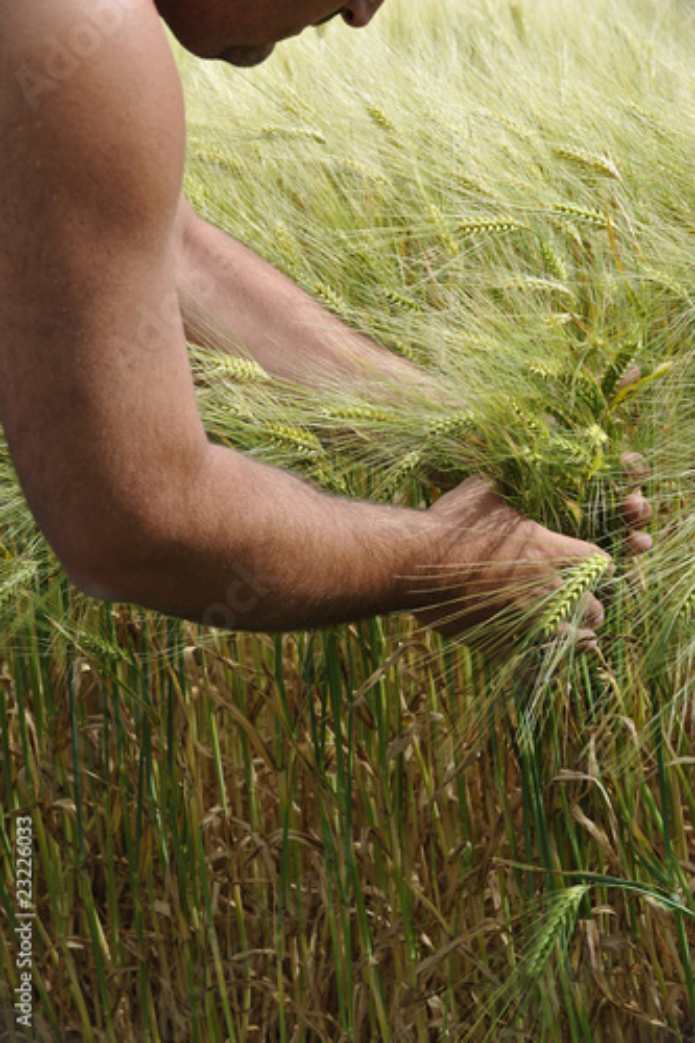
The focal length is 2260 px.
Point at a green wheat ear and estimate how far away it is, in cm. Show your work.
Position in the image: (554, 929)
Opposite edges: (526, 979), (579, 885)
Span in the image = √((579 − 526)² + (979 − 885)²) = 108 px
Actual span ≈ 7.5 cm
Depth = focal length × actual span / span in the image = 2260 × 7.5 / 108 = 156.9 cm
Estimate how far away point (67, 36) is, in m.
1.331
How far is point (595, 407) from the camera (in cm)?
155.6
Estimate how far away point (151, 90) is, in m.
1.347
